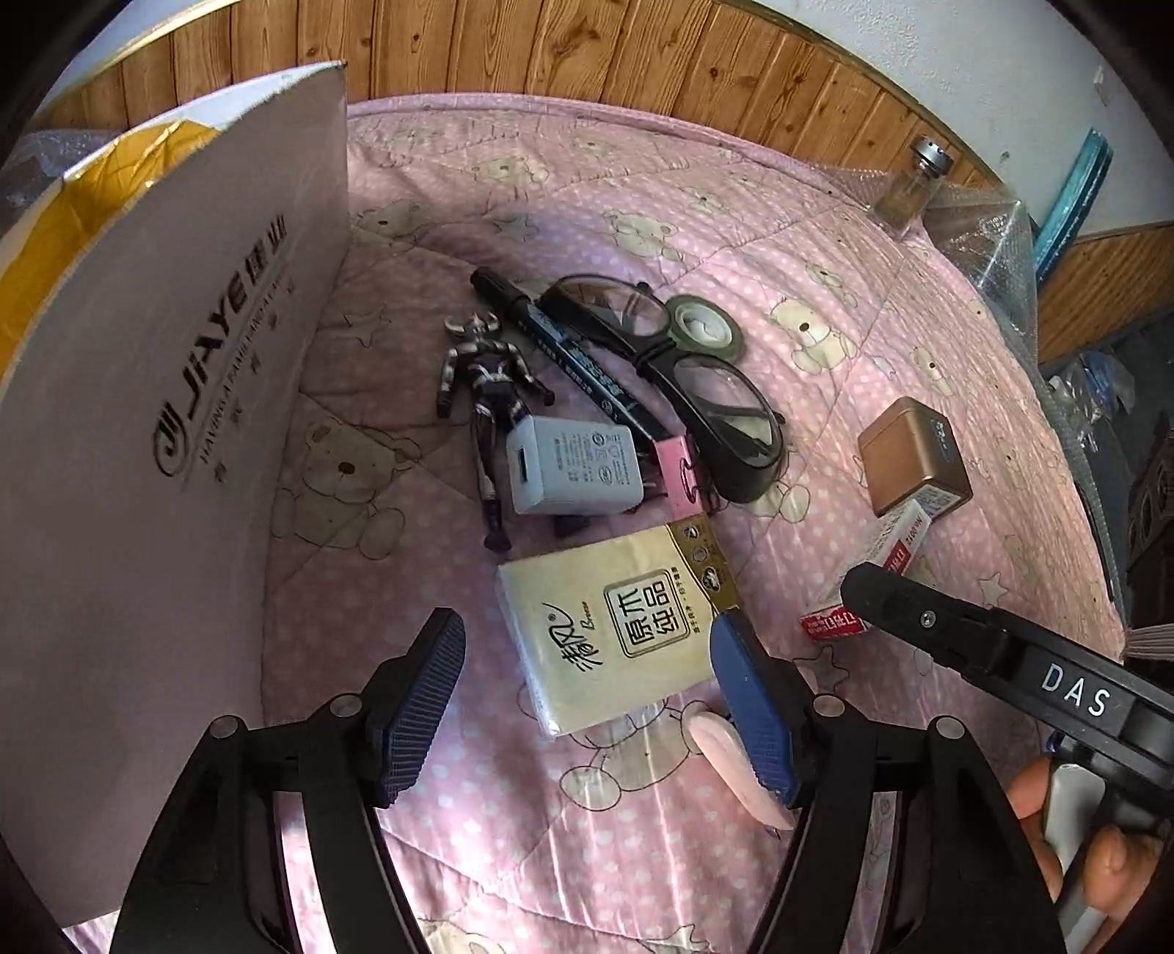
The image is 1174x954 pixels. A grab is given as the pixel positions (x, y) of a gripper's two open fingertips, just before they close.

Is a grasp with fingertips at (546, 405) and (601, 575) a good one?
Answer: Yes

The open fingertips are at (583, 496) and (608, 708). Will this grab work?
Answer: No

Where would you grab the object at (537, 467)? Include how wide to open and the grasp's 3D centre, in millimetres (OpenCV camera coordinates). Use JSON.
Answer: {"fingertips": [[556, 401], [583, 582]], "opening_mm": 75, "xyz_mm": [-7, -5, 166]}

